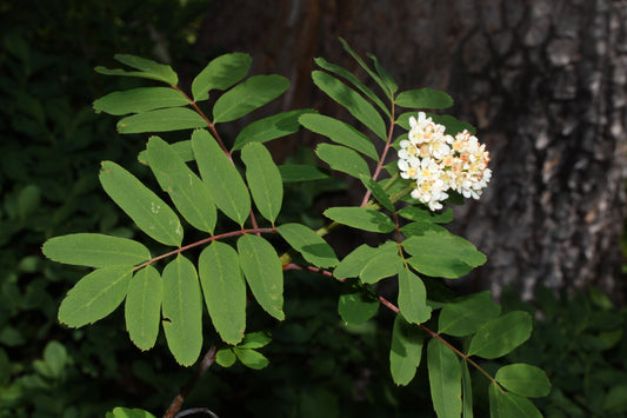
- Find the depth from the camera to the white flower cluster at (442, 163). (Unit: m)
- approx. 0.339 metres
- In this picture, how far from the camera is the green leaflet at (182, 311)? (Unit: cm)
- approx. 32.4 centimetres
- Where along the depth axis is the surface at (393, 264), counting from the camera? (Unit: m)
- approx. 0.328 metres
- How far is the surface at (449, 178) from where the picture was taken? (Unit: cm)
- approx. 34.1 centimetres
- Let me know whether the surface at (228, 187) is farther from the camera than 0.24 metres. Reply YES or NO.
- YES
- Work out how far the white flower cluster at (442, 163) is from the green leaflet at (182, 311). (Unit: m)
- approx. 0.120 metres
